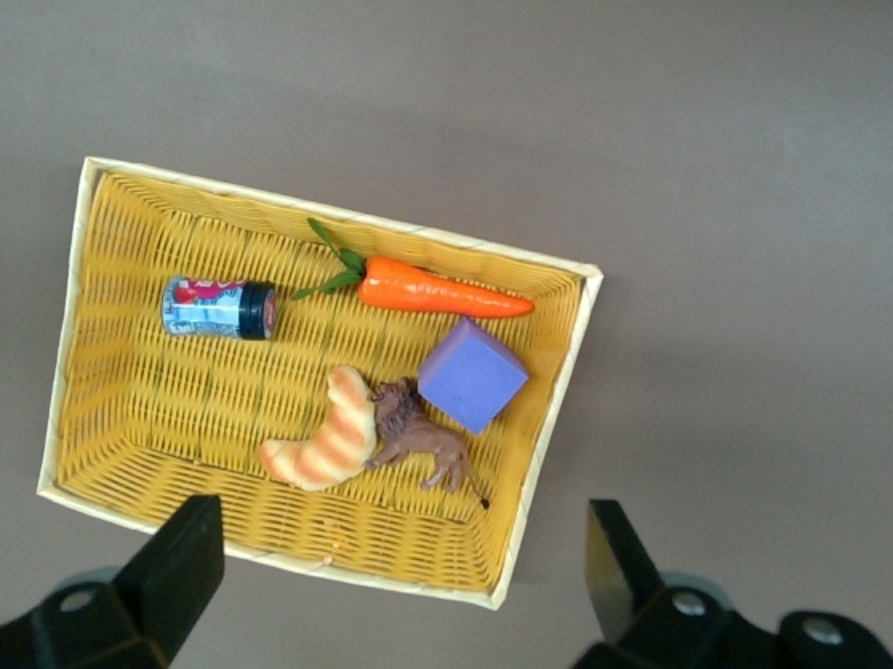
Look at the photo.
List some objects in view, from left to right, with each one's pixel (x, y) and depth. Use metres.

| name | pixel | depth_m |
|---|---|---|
| yellow wicker basket | [143, 420] | 0.537 |
| small blue bottle | [242, 309] | 0.473 |
| toy croissant | [343, 445] | 0.506 |
| orange toy carrot | [383, 280] | 0.485 |
| brown toy horse | [402, 426] | 0.508 |
| purple block | [471, 375] | 0.470 |

